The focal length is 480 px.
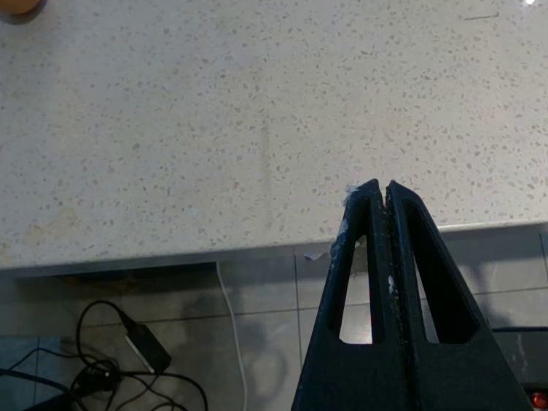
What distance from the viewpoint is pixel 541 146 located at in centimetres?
30.0

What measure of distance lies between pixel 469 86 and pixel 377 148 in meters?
0.080

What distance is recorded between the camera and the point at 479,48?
0.325 meters

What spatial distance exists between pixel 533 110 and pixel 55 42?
0.353 meters

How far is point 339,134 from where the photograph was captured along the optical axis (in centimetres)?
32.5

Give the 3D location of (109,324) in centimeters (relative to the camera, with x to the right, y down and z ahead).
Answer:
(-42.1, 31.1, 128.5)

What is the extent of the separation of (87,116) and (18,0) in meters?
0.096

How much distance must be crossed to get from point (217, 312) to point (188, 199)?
3.072ft

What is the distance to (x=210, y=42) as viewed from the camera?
357 millimetres

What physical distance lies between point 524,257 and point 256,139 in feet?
3.378

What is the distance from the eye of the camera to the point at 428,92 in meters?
0.322

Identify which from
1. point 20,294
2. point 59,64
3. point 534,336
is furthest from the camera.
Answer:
point 20,294

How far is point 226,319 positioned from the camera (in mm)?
1215

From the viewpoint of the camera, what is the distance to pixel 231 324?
3.967 ft

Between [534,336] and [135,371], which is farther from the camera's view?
[135,371]

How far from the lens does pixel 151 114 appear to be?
1.154 ft

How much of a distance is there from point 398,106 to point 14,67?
0.931ft

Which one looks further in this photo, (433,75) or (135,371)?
(135,371)

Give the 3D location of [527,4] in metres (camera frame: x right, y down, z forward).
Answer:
(0.187, -0.150, 0.329)

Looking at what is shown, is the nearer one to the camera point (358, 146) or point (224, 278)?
point (358, 146)

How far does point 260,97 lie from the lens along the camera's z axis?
0.340 meters

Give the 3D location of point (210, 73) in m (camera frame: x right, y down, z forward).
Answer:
(-0.044, -0.095, 0.351)

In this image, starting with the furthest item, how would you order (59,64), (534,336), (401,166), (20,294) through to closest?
(20,294) > (534,336) > (59,64) > (401,166)
